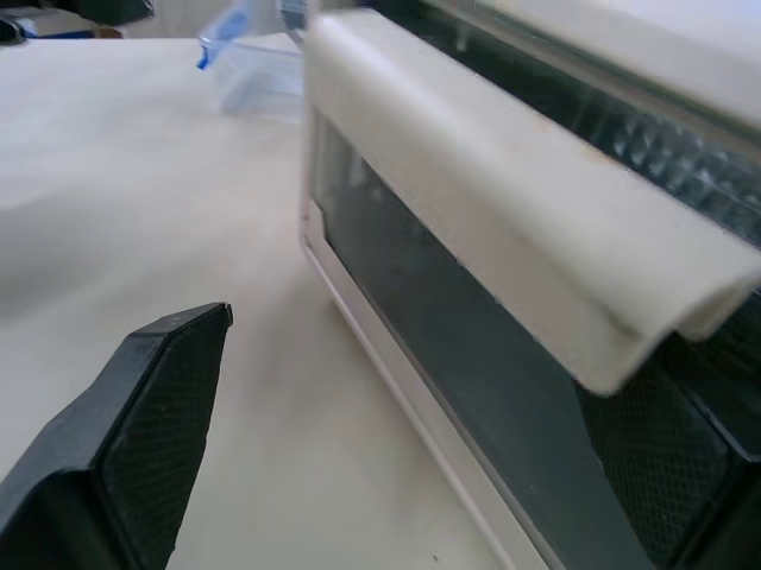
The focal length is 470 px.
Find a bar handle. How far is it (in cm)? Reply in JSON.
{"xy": [523, 202], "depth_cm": 7.3}
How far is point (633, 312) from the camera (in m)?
0.064
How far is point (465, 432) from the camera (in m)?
0.157
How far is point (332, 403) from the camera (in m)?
0.220
